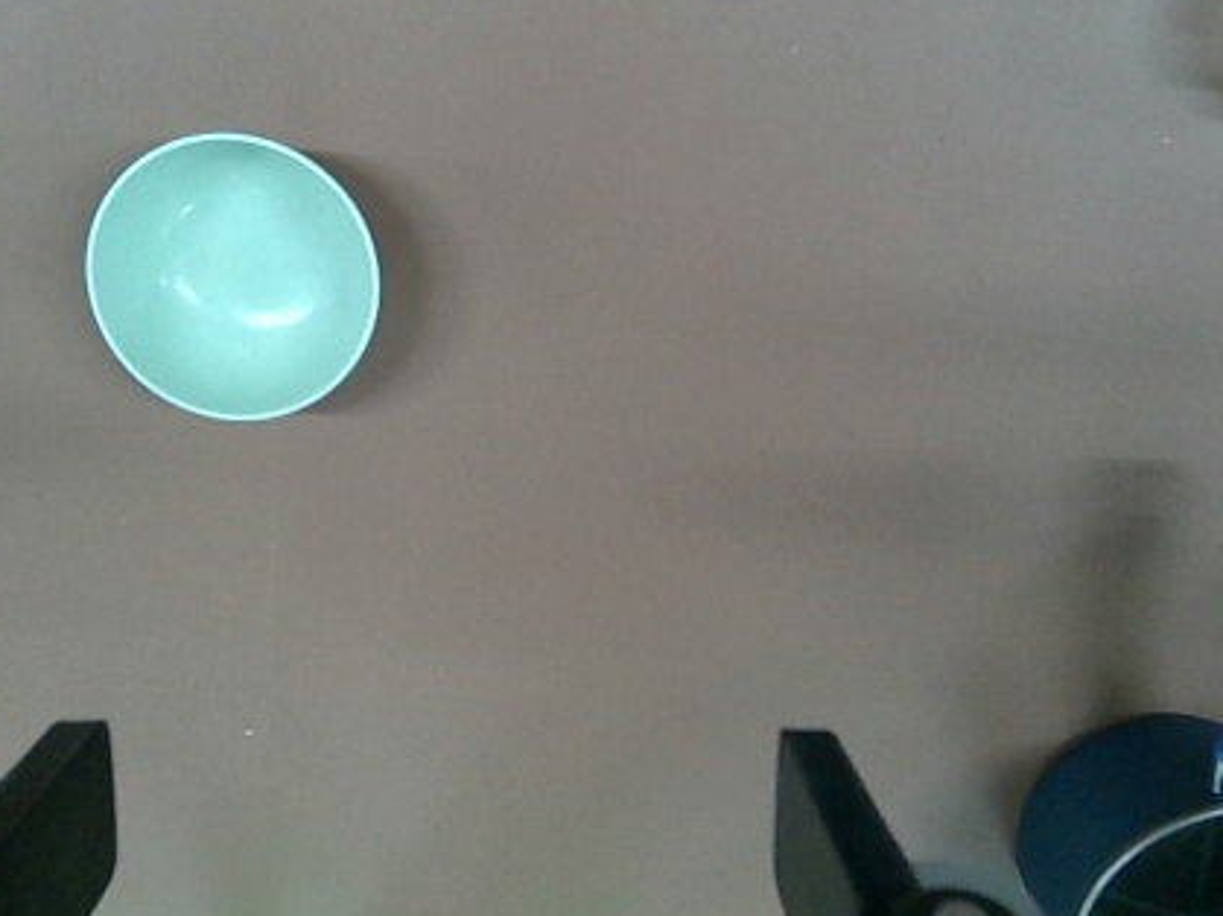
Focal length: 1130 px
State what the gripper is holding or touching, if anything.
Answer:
The gripper isn't holding anything; its jaws are open and empty.
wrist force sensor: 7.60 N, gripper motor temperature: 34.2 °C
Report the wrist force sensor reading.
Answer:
The wrist force sensor reads 7.60 N.
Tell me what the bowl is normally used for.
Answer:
It is normally used for holding or serving food.
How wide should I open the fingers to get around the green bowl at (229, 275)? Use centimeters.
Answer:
14.0 cm
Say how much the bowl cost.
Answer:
Can't tell from a photo.
